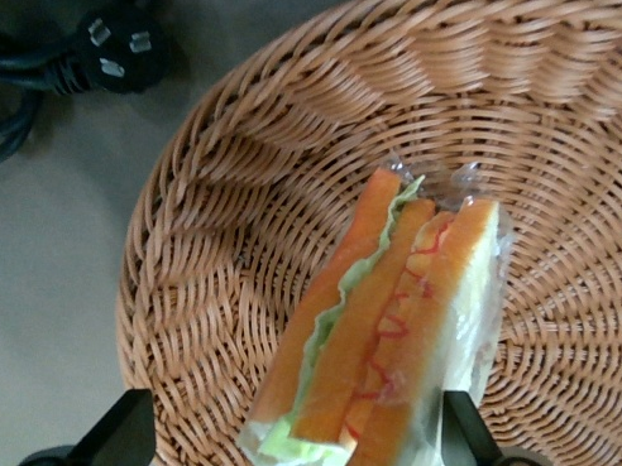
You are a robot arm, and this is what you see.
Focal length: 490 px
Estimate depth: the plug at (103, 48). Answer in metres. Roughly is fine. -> Approximately 0.20 metres
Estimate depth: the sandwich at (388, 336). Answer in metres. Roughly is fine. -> Approximately 0.14 metres
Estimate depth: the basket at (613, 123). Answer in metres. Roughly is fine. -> Approximately 0.19 metres
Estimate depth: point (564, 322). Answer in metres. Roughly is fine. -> Approximately 0.21 metres
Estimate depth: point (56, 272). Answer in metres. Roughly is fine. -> Approximately 0.27 metres
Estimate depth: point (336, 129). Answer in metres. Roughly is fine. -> Approximately 0.21 metres
